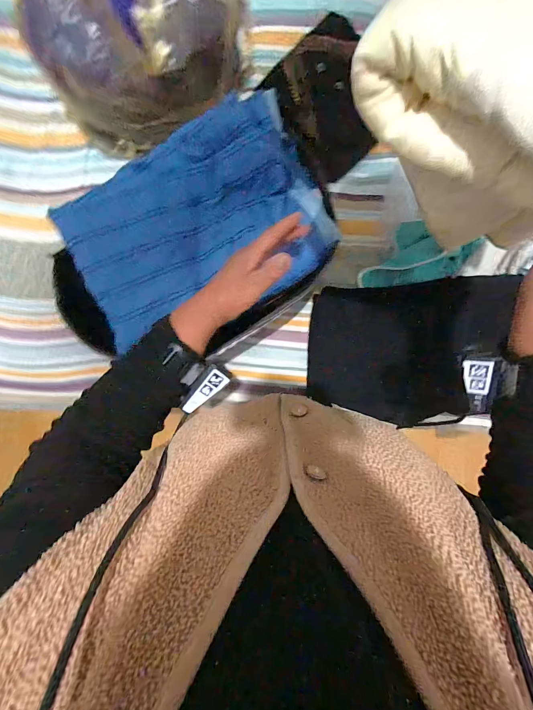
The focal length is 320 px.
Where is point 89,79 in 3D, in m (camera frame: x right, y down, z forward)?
(-0.283, -0.442, 0.506)

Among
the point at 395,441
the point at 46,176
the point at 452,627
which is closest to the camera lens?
the point at 452,627

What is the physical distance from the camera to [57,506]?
0.313 meters

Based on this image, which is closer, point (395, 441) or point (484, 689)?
point (484, 689)

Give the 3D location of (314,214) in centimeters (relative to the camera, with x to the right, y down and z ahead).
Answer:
(7.2, -21.0, 47.1)

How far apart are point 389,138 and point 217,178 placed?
344 millimetres

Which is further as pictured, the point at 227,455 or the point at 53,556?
the point at 227,455

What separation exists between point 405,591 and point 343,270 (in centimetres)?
56.6

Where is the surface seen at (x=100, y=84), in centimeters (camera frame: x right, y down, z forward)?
(-26.9, -43.8, 51.1)

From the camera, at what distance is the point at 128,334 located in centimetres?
49.2

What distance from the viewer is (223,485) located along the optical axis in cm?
23.2

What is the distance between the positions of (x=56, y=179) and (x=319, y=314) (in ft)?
2.309

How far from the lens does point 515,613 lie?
173 millimetres

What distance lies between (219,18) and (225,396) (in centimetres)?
64.4

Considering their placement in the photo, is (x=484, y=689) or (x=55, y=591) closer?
(x=484, y=689)

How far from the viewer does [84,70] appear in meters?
0.493

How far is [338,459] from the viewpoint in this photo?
0.874 ft

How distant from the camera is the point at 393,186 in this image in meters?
0.603

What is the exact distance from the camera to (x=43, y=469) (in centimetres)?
30.9

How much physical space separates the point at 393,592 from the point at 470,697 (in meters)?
0.045

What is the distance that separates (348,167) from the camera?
64.7 cm

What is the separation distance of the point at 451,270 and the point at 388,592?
1.871 ft

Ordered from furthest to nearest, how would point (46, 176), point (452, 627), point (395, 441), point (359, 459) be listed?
point (46, 176)
point (395, 441)
point (359, 459)
point (452, 627)
